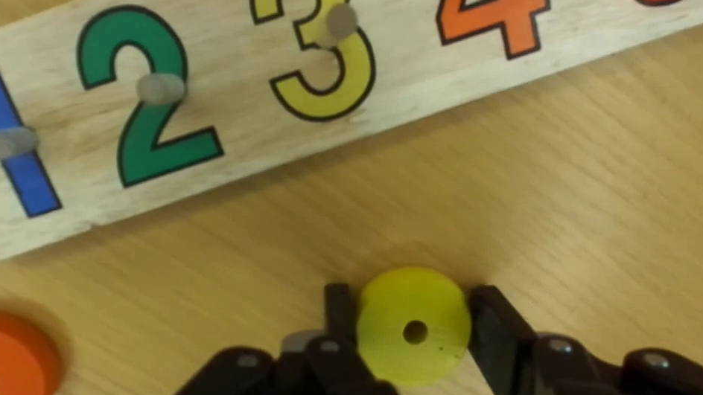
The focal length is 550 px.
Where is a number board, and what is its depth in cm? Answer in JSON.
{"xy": [288, 98], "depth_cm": 14.1}
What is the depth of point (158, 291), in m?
0.17
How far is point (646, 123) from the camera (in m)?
0.16
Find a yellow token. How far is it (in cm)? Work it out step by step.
Location: (414, 321)
Edges: (413, 267), (413, 384)
Apparent size = 384 - 267 = 117 px
True size ≈ 3.5 cm
Depth = focal length × true size / apparent size = 550 × 3.5 / 117 = 16.5 cm
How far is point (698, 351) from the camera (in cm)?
18.0
